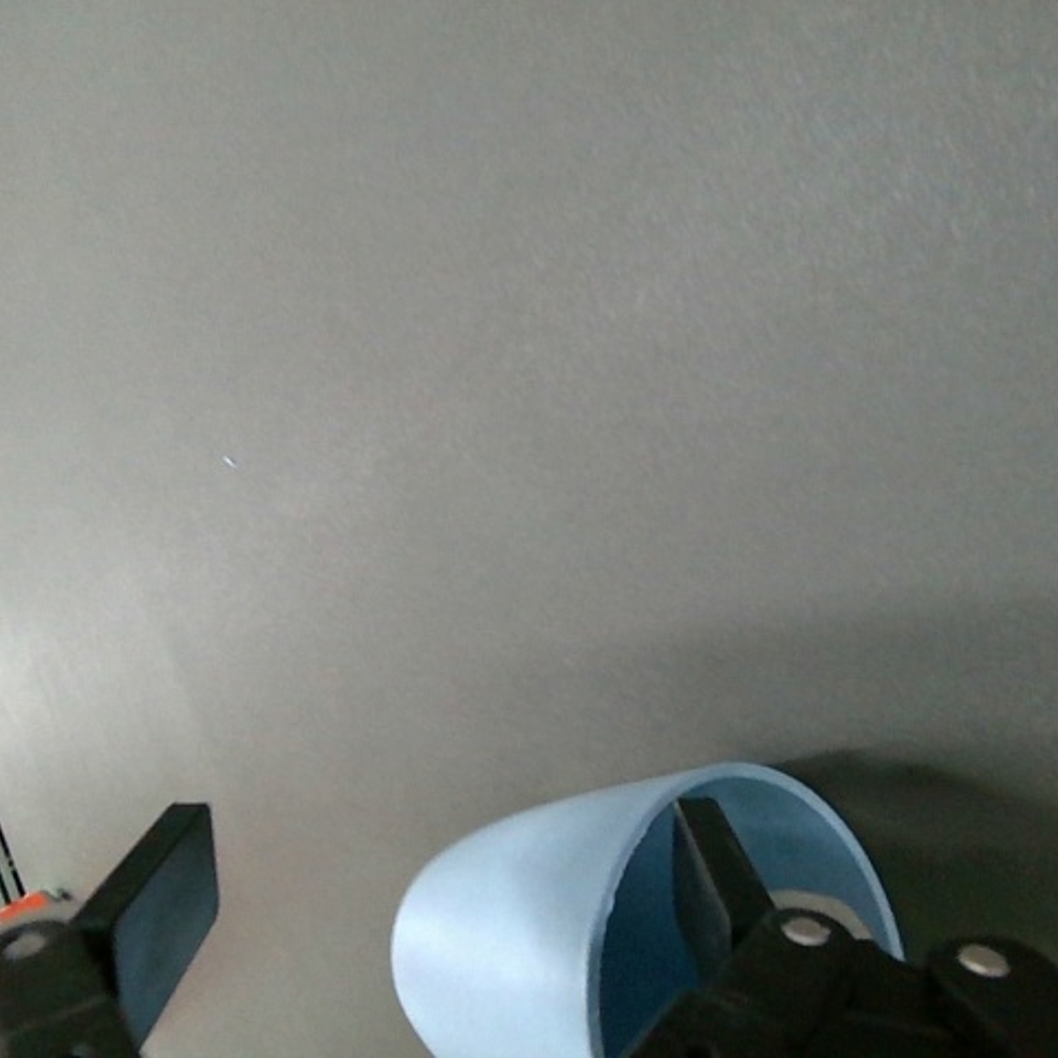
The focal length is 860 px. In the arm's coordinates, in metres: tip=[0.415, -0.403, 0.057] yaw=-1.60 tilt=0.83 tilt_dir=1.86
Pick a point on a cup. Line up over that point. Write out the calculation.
Cup: at (525, 937)
Where the gripper would land: (571, 783)
Gap right in the picture ≈ 0.020 m, ignoring height (the point only appears left of the landing spot because of the viewpoint)
Gap up in the picture ≈ -0.005 m
Picture right, in the arm's axes = (cos(yaw), sin(yaw)) = (cos(-1.60), sin(-1.60)) = (-0.029, -1.000)
Picture up, in the arm's axes = (-sin(yaw), cos(yaw)) = (1.000, -0.029)
Move = gap right × picture right + gap up × picture up = 0.020 × (-0.029, -1.000) + (-0.005) × (1.000, -0.029) = (-0.006, -0.020) m
New position = tip + move = (0.415, -0.403) + (-0.006, -0.020) = (0.409, -0.423) m
Distance to move = √((-0.006)² + (-0.020)²) = 0.021 m
Already lined up (within 0.02 m)? 0.021 ≥ 0.02, so no
